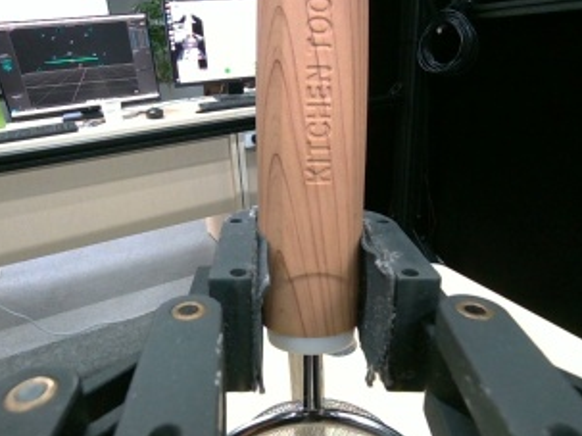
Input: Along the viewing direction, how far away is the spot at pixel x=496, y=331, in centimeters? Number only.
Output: 6.9
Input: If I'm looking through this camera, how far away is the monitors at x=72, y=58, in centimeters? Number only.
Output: 164.1
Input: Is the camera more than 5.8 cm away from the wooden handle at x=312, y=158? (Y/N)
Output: Y.
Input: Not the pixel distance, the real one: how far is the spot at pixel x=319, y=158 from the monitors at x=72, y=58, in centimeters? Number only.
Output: 189.9
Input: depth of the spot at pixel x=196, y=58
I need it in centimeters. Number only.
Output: 188.5
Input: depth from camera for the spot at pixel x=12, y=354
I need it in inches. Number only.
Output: 59.3
